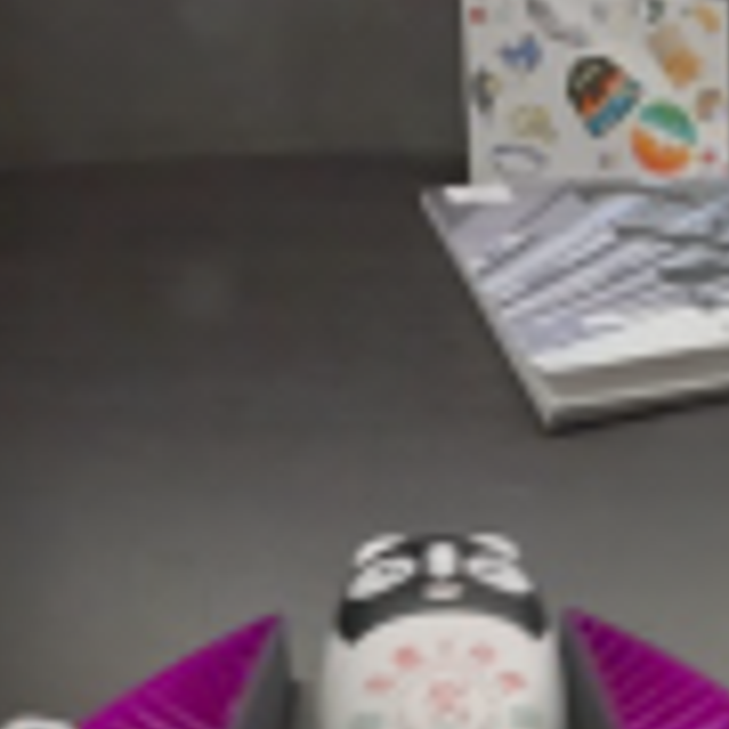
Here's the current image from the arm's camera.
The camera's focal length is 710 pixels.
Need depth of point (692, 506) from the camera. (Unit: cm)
24.0 cm
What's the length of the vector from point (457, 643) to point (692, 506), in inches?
5.7 in
